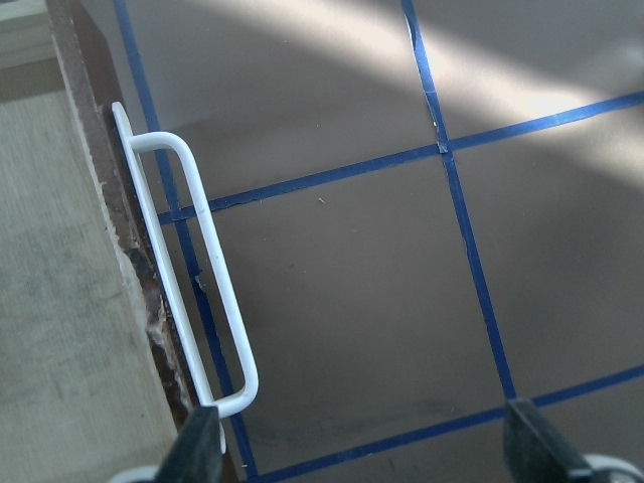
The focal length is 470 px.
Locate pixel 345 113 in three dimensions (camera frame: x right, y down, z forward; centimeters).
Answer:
(1.9, -11.1, 39.9)

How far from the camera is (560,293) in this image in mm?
408

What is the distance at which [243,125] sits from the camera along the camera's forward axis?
0.40 metres

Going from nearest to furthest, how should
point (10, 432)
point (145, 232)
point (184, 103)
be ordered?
point (145, 232) → point (10, 432) → point (184, 103)

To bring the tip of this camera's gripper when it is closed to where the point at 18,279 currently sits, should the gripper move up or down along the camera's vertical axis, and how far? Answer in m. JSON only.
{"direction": "up", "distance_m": 0.036}

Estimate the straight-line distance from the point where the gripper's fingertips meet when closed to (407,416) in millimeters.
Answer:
268

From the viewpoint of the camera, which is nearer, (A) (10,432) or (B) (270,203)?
(A) (10,432)

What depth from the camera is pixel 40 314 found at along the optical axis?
279mm

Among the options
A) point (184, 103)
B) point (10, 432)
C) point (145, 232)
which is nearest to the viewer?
point (145, 232)

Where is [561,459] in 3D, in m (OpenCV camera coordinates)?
(0.057, 0.051, 0.111)

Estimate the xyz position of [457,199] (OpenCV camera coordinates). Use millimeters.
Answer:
(116, -38, 404)

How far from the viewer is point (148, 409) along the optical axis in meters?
0.29

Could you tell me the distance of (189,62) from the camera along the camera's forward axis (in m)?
0.39

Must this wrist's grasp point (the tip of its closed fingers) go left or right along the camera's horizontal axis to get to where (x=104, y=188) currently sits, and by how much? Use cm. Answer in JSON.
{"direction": "left", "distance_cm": 11.6}

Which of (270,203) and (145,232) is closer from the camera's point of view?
(145,232)

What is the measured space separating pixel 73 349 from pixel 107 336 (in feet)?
0.07

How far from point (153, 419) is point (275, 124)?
24.5 cm

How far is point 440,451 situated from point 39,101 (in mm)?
401

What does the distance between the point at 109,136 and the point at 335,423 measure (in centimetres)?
29.5

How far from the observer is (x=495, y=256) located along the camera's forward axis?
40.5 cm

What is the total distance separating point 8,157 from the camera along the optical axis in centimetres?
27.7

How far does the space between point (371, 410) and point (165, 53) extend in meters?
0.35

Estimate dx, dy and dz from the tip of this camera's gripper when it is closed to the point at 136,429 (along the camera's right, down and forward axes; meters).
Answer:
(-0.127, 0.056, 0.126)

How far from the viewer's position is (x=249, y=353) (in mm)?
262

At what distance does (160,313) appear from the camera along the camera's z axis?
0.23 m

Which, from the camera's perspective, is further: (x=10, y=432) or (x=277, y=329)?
(x=277, y=329)

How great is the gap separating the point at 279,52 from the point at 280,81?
0.078ft
